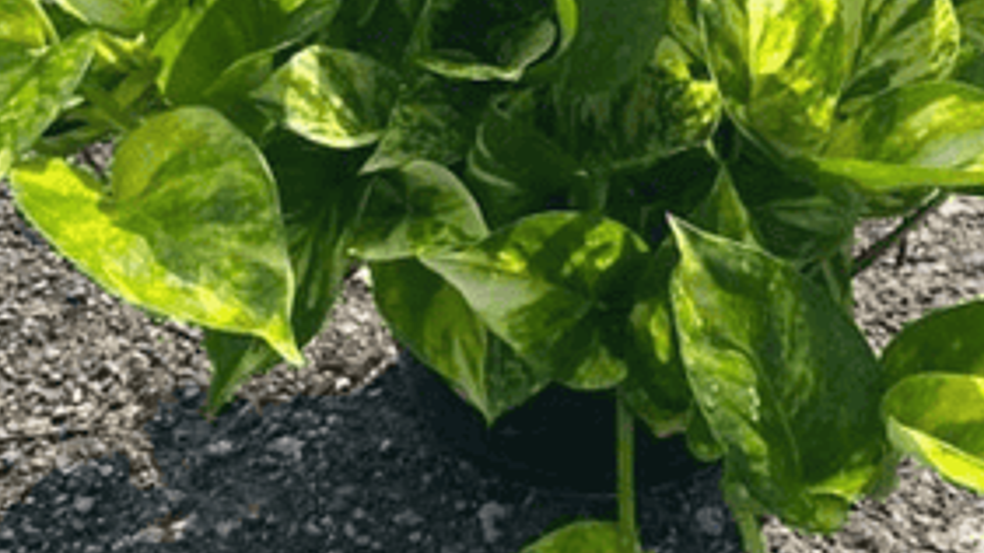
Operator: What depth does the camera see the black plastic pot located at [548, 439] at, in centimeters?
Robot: 152.5
